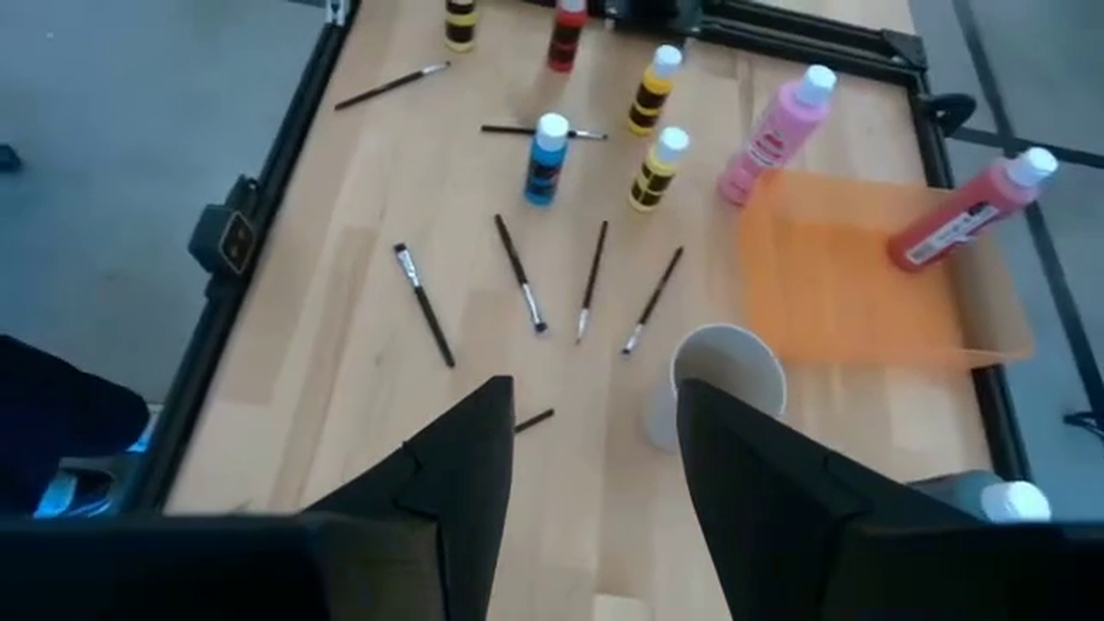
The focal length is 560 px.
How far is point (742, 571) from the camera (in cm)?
8.0
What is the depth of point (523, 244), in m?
0.56
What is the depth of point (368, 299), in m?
0.51
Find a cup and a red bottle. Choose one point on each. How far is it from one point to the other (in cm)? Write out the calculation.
Cup: at (721, 356), depth ≈ 43.8 cm
Red bottle: at (1003, 190), depth ≈ 50.1 cm
Gap in the image plane ≈ 31.0 cm
Depth gap = 50.1 - 43.8 = 6.3 cm
Straight-line distance = sqrt(gap in the image plane^2 + depth gap^2) = sqrt(31.0^2 + 6.3^2) = 31.6 cm
